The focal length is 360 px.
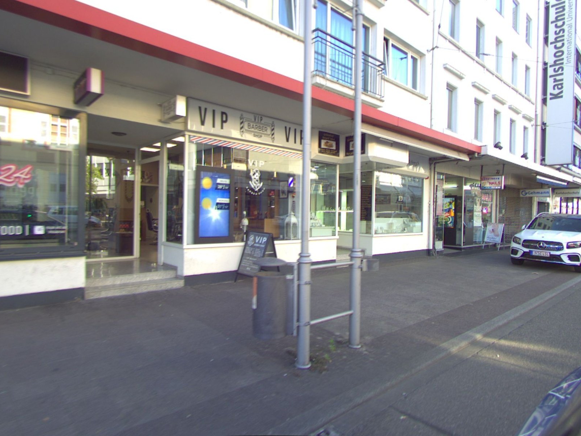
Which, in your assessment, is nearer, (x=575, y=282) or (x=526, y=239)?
(x=575, y=282)

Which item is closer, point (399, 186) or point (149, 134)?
point (149, 134)

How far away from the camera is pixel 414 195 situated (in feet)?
42.6

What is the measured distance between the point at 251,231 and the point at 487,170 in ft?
43.8

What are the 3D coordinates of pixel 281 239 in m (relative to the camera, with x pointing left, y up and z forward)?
(0.22, -0.47, 8.12)

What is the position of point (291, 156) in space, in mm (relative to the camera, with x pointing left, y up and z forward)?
(-1, 1459, 8897)

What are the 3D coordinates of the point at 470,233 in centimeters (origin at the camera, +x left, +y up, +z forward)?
(-761, -63, 1579)

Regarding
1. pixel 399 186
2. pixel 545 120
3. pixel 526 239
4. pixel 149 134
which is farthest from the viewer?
pixel 545 120

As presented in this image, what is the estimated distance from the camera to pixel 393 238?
11.4 meters

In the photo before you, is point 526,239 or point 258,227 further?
point 526,239

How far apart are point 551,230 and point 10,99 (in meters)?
13.6

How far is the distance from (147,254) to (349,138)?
5.69m

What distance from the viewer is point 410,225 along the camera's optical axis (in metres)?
12.5

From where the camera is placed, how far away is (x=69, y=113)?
17.1ft

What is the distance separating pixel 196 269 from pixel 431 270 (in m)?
6.24

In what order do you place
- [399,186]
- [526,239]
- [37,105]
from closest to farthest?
1. [37,105]
2. [526,239]
3. [399,186]

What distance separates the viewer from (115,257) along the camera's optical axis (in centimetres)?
783

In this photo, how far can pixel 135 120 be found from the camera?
5.91 m

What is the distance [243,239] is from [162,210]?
5.77 feet

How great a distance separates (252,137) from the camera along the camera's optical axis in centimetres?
734

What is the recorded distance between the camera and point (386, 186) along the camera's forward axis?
556 inches

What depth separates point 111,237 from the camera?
9608mm

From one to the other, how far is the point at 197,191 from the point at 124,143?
2638 millimetres
